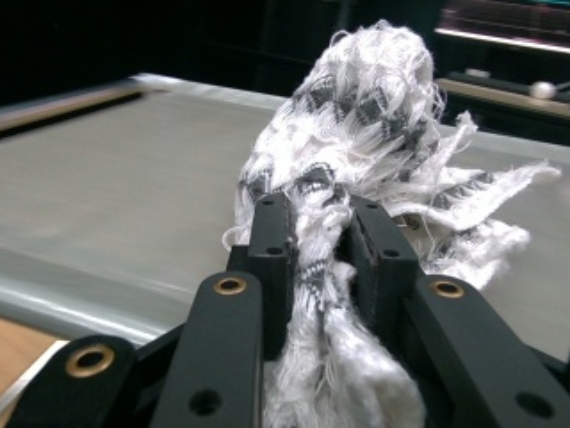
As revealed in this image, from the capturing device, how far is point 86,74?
1.266 meters

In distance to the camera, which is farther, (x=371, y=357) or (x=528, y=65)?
(x=528, y=65)

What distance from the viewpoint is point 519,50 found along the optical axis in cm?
136.4

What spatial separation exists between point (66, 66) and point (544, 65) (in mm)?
1604

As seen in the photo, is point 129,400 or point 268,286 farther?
point 268,286

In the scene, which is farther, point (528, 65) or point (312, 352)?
point (528, 65)

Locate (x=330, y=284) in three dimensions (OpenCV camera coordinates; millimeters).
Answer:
(10, 16, 87)

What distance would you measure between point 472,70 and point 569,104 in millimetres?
413

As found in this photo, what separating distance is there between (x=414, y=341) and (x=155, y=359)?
0.153 feet

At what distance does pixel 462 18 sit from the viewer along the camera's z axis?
4.494 feet

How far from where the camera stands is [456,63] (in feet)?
4.844

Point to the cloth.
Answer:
[360, 115]

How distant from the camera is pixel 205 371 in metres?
0.053

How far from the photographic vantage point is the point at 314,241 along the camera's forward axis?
9.3 centimetres

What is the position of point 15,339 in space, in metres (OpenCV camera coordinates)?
(-0.216, 0.100, 0.306)

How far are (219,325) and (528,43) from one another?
163.4cm

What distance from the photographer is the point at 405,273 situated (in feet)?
0.249

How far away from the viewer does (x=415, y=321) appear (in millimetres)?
71
